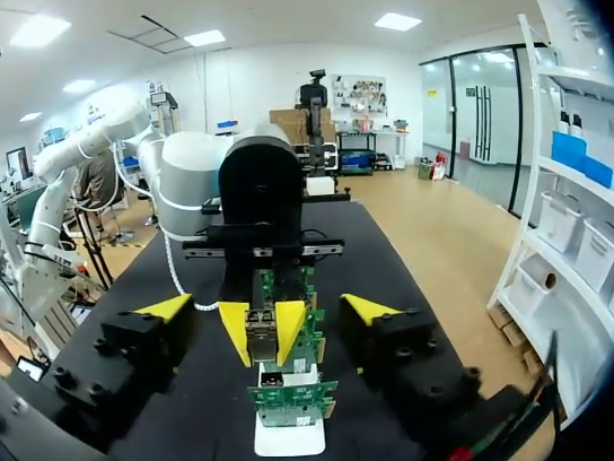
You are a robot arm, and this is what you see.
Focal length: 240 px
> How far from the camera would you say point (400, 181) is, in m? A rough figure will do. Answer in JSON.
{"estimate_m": 3.6}
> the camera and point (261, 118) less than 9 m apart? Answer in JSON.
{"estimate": true}
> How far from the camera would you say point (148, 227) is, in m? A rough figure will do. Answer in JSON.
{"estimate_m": 2.4}
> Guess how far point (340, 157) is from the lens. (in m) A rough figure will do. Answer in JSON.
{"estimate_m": 3.9}
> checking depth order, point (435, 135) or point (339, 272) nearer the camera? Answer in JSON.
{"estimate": "point (339, 272)"}
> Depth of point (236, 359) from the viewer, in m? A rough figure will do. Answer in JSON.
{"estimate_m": 0.3}
